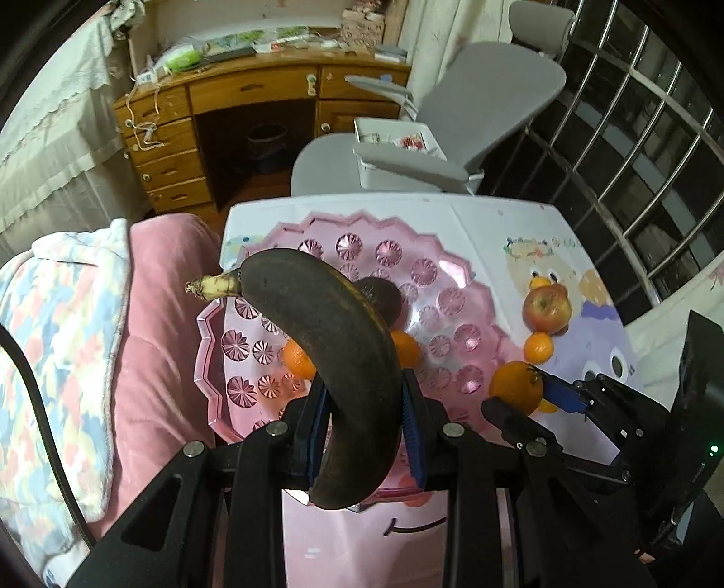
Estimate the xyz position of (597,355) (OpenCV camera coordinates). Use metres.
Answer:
(0.382, 0.078, 0.324)

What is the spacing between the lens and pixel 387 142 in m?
0.80

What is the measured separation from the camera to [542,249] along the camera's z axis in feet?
1.35

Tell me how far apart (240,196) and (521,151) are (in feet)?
4.20

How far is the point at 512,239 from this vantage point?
0.41 metres

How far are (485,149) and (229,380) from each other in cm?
61.9

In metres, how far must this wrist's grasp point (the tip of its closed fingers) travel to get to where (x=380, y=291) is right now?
0.14

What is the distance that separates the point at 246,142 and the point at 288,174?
1.014ft

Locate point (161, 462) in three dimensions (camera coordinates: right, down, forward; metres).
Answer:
(-0.310, 0.242, 0.300)

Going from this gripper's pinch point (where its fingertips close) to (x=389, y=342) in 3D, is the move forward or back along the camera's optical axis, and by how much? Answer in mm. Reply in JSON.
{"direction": "back", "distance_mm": 26}

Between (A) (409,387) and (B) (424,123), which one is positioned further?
(B) (424,123)

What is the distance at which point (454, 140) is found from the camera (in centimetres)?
59.8

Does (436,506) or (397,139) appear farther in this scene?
(397,139)

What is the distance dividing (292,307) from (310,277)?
1.2 cm

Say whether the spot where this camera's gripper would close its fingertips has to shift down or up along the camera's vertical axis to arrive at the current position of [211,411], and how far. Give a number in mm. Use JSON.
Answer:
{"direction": "down", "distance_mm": 43}

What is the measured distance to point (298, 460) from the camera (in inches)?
2.67

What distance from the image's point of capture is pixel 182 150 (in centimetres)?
83.4

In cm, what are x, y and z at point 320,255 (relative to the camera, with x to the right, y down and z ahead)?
(-4.2, -5.4, 29.1)

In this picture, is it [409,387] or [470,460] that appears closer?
[470,460]

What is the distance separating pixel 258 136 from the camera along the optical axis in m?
1.21

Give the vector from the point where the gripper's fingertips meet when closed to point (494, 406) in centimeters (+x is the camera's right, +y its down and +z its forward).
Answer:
(8.3, 2.7, 1.9)

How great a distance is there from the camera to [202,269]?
1.748 feet

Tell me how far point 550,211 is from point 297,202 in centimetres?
52.4

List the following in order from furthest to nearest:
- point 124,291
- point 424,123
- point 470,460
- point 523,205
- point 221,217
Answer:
point 221,217
point 424,123
point 523,205
point 124,291
point 470,460

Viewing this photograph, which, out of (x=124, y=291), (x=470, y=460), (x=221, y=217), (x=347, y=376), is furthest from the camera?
(x=221, y=217)

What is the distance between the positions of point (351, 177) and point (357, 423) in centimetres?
74.8

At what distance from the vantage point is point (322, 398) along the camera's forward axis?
0.311ft
